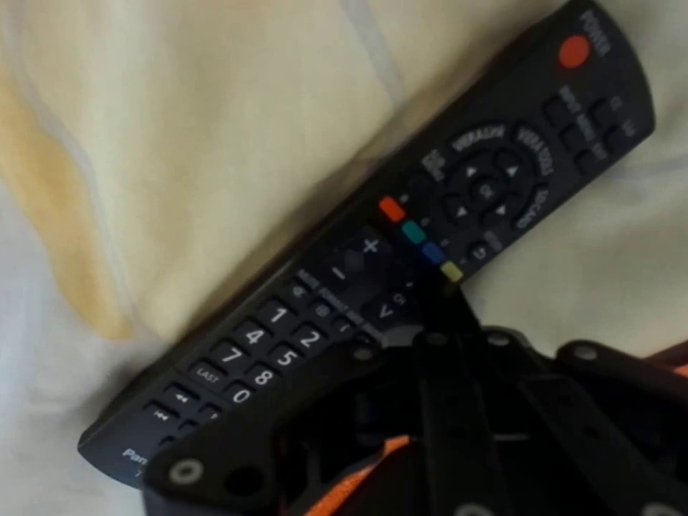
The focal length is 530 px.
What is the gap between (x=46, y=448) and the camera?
186 millimetres

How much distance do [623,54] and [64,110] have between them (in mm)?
151

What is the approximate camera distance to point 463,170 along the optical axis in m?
0.150

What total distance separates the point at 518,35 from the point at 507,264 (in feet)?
0.229

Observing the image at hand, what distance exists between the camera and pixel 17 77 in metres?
0.138

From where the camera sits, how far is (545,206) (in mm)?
157

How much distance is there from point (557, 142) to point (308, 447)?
107mm

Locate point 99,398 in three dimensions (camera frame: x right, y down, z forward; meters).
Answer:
(-0.083, 0.048, 0.178)

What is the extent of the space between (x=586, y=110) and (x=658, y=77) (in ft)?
0.092

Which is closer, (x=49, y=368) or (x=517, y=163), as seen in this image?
(x=517, y=163)

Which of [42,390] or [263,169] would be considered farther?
[42,390]

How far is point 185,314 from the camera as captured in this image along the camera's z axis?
167mm

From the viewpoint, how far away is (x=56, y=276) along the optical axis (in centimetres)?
16.1

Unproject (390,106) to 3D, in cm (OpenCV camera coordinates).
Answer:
(1.3, -4.3, 14.9)

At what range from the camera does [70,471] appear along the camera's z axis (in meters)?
0.192

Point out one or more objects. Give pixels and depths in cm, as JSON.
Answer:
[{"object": "remote", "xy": [279, 315], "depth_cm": 16.2}, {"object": "red power button", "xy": [574, 52], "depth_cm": 14.0}]

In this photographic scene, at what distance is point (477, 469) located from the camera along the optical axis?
77 mm

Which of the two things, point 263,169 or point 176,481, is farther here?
point 263,169
